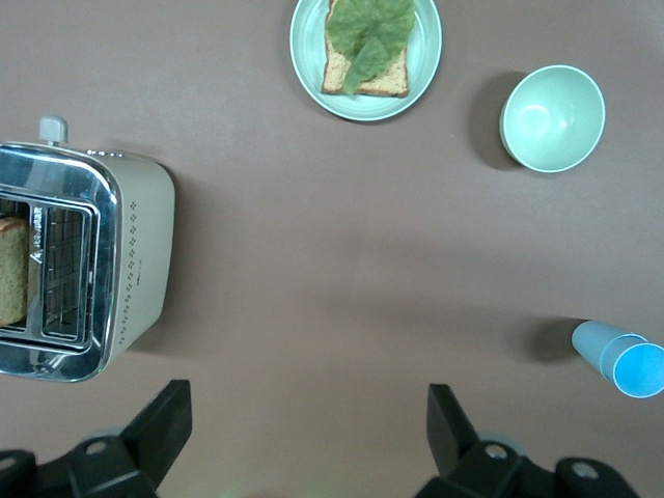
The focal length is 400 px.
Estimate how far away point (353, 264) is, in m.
0.605
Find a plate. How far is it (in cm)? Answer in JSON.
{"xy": [307, 26], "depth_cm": 53.0}
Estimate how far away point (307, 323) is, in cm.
62.0
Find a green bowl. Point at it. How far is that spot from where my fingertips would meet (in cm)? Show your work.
Where the fingertips would meet: at (310, 405), depth ≈ 16.4 cm
Green bowl: at (554, 113), depth ≈ 55.7 cm
Ahead = object depth - fingertip depth = 55.7 - 16.4 = 39.3 cm
Right of the fingertips ≈ 31.7 cm
Down from the fingertips ≈ -25.8 cm
Straight-line distance = √(ahead² + right² + down²) = √(39.3² + 31.7² + (-25.8)²) = 56.7 cm
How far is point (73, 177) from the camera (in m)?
0.395
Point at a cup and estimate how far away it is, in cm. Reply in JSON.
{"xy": [616, 352], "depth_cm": 53.6}
